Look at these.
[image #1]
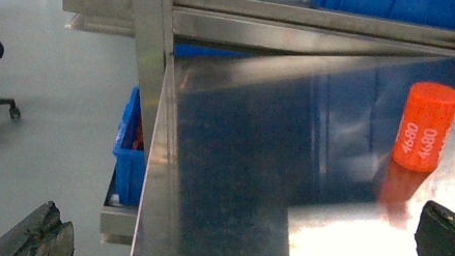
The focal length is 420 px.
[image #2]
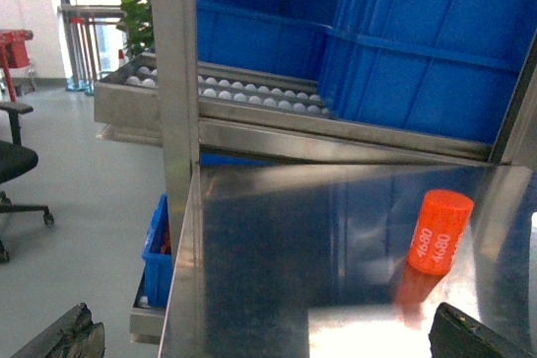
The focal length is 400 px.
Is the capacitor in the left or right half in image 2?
Right.
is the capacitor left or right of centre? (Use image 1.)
Right.
